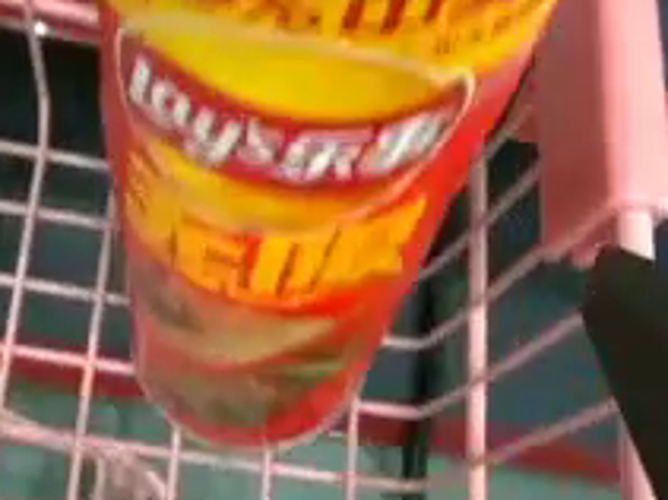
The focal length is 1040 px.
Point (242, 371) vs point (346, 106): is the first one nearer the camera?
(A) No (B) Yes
(A) No
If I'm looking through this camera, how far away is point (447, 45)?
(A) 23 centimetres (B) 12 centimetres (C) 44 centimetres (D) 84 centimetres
(B) 12 centimetres
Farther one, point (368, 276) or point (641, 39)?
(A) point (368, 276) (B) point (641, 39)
(B) point (641, 39)
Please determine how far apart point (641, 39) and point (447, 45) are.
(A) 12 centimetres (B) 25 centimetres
(A) 12 centimetres
